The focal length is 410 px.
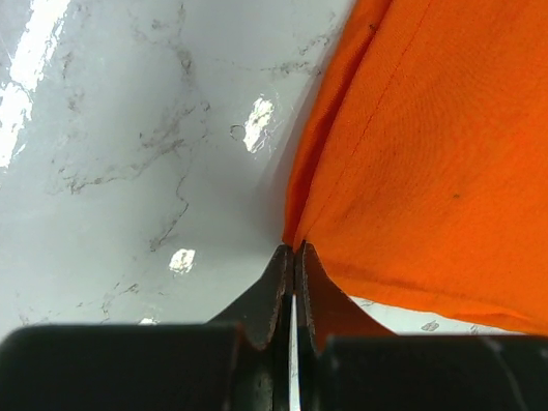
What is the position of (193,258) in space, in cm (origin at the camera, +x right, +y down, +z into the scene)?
(-2.9, 1.9, 14.6)

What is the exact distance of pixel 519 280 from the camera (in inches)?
8.14

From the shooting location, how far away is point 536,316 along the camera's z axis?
0.226 m

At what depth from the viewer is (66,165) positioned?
0.120m

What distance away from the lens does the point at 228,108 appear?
4.94 inches

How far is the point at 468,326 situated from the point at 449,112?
12.7cm

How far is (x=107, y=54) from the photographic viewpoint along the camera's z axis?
0.362ft

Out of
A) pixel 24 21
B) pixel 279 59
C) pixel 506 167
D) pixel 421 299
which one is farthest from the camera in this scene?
pixel 421 299

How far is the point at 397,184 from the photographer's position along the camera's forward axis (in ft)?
0.504

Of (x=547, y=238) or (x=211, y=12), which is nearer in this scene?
(x=211, y=12)

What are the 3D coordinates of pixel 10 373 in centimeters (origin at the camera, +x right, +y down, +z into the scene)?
(-2.1, 1.3, 3.3)

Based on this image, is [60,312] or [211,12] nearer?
[211,12]

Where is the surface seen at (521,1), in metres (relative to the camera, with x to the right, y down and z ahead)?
(0.085, -0.070, 0.133)

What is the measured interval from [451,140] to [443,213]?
0.033m

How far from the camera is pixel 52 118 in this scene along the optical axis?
0.373 ft

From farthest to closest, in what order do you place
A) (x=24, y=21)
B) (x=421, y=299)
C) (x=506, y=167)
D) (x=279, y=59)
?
(x=421, y=299) > (x=506, y=167) > (x=279, y=59) > (x=24, y=21)

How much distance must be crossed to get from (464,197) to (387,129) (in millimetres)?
52

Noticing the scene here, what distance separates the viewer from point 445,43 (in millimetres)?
133

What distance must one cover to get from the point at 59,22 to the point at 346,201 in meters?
0.104

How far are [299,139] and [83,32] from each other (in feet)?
0.226

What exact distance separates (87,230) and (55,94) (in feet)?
0.139

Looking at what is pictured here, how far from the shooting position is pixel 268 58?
12.2cm

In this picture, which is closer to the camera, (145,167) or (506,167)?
(145,167)
